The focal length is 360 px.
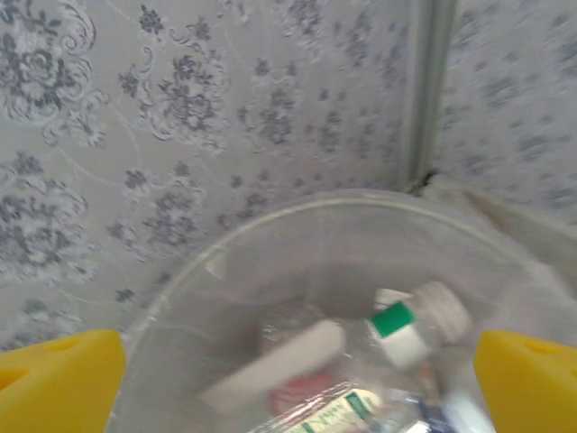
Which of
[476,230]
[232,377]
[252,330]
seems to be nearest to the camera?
[476,230]

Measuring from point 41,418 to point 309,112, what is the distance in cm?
29.0

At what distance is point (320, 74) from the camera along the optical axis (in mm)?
305

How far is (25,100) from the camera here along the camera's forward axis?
15.3cm

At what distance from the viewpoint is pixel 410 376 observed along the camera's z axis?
0.245 m

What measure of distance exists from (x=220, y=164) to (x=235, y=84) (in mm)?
58

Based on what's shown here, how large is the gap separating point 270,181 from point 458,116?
316 mm

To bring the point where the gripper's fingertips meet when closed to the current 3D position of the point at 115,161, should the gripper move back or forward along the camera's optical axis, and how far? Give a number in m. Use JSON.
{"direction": "forward", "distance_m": 0.105}

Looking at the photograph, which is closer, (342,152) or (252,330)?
(252,330)

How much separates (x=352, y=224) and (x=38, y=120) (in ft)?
0.644

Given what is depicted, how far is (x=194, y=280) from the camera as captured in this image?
0.780 ft

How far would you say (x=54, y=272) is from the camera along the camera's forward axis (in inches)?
7.86

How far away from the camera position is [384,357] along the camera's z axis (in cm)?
24.9

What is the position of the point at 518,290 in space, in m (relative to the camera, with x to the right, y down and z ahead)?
(0.127, 0.041, 0.197)

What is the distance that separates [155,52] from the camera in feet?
0.615

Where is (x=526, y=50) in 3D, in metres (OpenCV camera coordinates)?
(0.245, -0.175, 0.366)

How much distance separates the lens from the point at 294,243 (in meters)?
0.278

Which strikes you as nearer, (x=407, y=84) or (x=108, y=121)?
(x=108, y=121)

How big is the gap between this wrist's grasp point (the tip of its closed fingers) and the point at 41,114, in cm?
15.7

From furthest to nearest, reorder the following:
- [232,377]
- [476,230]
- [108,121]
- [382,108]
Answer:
[382,108], [232,377], [476,230], [108,121]

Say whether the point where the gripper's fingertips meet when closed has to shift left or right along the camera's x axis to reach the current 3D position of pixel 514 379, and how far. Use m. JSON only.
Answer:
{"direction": "right", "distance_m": 0.048}

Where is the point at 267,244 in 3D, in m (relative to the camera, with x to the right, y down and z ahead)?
(-0.019, 0.020, 0.266)

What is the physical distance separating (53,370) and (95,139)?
0.146 m

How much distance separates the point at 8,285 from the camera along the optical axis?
0.600 ft

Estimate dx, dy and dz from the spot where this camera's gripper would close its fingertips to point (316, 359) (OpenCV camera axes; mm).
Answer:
(19, 84, 202)

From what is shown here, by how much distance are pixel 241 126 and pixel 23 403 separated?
22.3 cm

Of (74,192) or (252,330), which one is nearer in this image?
(74,192)
